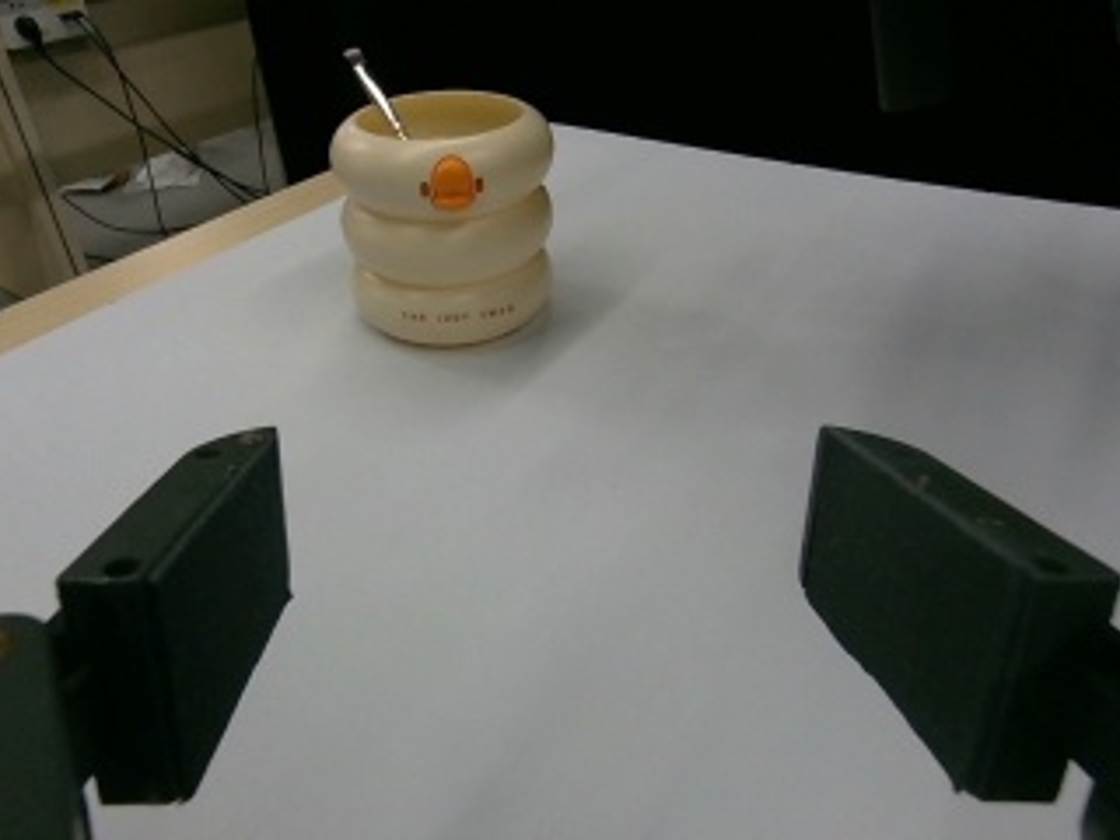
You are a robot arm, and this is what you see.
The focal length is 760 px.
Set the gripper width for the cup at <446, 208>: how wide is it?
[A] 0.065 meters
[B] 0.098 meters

[B]

